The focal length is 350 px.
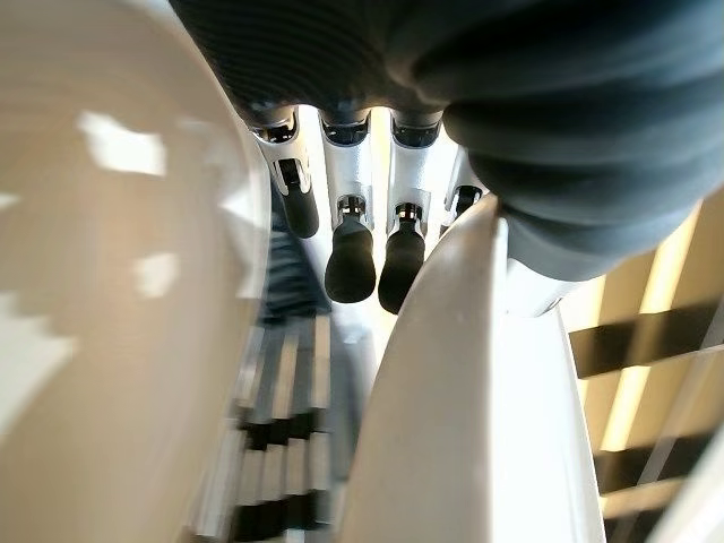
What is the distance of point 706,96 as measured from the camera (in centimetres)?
4.9

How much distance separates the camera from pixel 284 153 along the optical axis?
12.4cm

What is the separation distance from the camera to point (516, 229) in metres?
0.08

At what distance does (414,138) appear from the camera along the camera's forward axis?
11.2cm

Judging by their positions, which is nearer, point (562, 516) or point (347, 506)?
point (347, 506)

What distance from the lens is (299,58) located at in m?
0.07

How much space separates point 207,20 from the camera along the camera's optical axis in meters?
0.07

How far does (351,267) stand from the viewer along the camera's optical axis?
0.13 m

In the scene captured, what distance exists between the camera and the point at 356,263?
131 mm

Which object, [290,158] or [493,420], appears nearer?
[493,420]

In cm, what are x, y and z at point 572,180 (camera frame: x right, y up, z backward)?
(3.6, 2.0, -6.2)

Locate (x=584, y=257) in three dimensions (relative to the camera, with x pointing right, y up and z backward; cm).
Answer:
(4.6, 0.7, -7.7)

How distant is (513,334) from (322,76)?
8.8 centimetres

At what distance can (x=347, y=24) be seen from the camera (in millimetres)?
62

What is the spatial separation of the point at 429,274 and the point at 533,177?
2.7 centimetres

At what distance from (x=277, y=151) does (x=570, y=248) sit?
0.10m

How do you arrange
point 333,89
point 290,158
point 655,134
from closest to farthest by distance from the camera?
1. point 655,134
2. point 333,89
3. point 290,158

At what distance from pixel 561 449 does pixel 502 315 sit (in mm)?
112

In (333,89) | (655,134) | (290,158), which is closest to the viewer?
(655,134)

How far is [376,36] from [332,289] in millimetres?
82

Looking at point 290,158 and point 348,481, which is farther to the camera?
point 290,158

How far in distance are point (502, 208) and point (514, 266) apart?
0.058ft

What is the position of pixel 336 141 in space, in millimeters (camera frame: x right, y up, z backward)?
(-11, 51, -120)
